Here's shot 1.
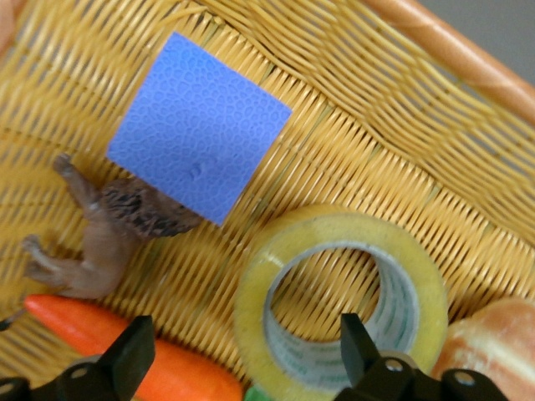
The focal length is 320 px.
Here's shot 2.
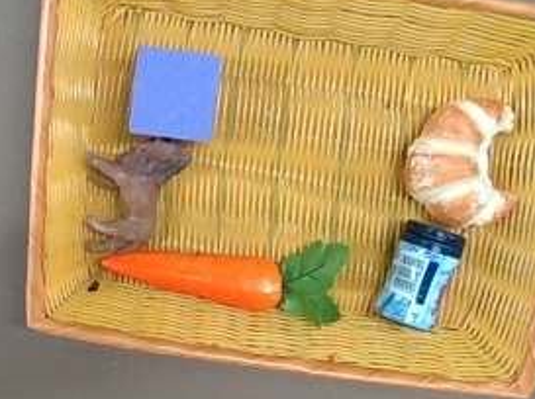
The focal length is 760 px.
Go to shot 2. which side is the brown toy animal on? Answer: left
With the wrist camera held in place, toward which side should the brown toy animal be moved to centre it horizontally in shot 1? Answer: right
